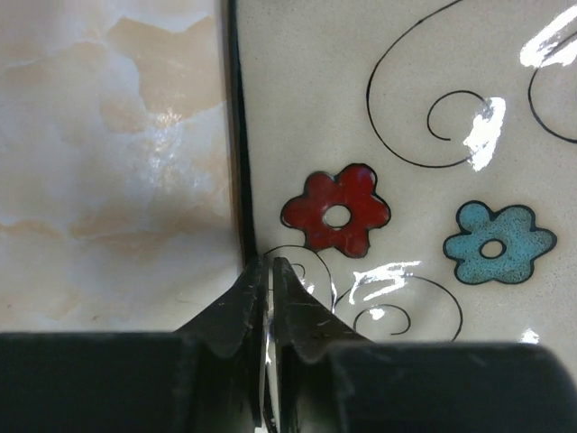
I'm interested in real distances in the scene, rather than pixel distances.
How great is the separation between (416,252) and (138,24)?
0.381ft

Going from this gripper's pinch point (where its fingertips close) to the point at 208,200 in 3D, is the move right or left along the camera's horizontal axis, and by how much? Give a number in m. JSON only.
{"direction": "left", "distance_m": 0.020}

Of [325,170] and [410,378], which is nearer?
[410,378]

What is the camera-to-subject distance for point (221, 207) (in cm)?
13.9

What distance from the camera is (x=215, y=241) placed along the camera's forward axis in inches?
5.60

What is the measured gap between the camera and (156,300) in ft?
0.439

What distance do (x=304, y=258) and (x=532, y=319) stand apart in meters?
0.088

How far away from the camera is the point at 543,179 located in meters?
0.132

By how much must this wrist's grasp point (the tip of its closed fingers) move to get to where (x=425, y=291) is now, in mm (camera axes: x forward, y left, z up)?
(1, -60, -9)

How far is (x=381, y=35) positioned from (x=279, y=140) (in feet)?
0.149

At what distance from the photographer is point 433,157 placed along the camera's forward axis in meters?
0.133

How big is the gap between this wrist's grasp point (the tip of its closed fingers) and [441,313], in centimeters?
6.9

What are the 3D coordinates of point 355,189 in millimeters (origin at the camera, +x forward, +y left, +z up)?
(138, -23, 9)

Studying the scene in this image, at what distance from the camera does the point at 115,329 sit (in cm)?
12.7

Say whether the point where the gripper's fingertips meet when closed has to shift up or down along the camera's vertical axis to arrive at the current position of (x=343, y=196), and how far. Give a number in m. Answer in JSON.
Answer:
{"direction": "up", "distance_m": 0.027}

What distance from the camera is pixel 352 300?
15.4 cm

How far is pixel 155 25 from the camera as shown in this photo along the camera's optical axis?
104 mm

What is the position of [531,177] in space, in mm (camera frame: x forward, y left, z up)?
(132, -80, 13)

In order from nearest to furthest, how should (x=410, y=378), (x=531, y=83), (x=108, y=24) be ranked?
(x=410, y=378) < (x=108, y=24) < (x=531, y=83)

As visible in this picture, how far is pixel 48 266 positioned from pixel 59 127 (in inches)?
1.55

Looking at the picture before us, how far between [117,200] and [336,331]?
0.245ft

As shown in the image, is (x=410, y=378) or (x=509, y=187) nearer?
(x=410, y=378)

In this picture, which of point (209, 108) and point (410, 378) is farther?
point (209, 108)

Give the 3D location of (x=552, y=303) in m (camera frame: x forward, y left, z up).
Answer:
(0.146, -0.096, -0.032)

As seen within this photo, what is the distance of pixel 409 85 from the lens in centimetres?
12.5

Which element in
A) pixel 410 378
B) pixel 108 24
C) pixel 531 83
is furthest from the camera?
pixel 531 83
